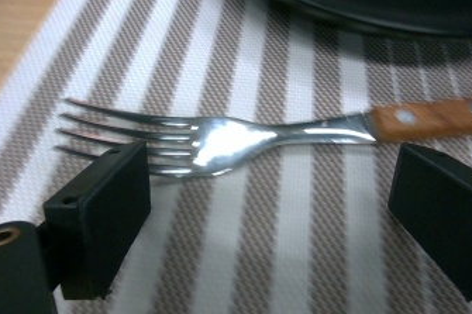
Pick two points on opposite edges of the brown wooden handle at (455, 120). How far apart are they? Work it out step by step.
True size ~ 1.3 cm
Edge pixels: (454, 100), (457, 135)
Apparent size = sqrt((457 - 454)**2 + (135 - 100)**2) = 35 px
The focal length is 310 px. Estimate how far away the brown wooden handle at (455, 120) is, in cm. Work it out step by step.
Distance from the camera = focal length * true size / apparent size = 310 * 1.3 / 35 = 11.5 cm
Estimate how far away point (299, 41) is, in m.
0.141
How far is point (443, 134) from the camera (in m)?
0.112
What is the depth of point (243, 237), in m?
0.098
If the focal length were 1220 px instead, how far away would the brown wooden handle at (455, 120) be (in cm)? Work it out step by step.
Distance from the camera = focal length * true size / apparent size = 1220 * 1.3 / 35 = 45.3 cm
